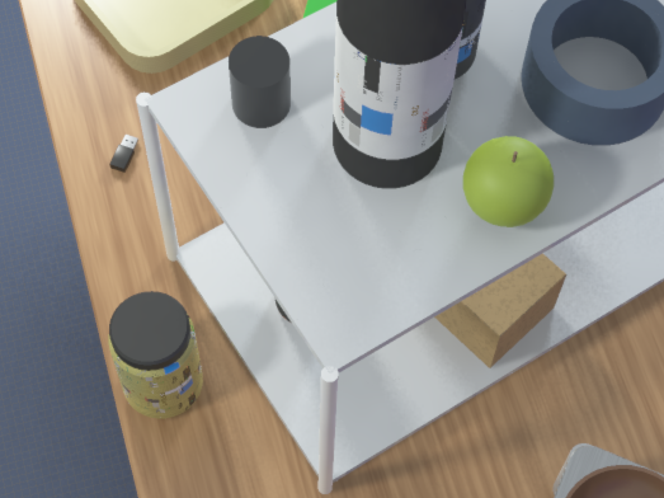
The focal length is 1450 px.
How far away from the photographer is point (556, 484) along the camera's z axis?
1122mm

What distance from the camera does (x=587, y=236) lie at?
1.230 m

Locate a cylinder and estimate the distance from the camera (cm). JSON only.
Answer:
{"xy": [260, 81], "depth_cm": 95.3}

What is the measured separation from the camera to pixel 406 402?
1161mm

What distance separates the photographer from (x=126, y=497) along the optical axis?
5.734ft

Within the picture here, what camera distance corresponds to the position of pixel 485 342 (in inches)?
45.02

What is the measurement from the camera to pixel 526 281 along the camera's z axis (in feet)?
3.726

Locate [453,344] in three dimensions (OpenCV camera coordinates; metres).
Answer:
(0.100, 0.079, 1.184)

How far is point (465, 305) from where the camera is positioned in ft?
3.695

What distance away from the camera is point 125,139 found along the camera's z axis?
4.157ft
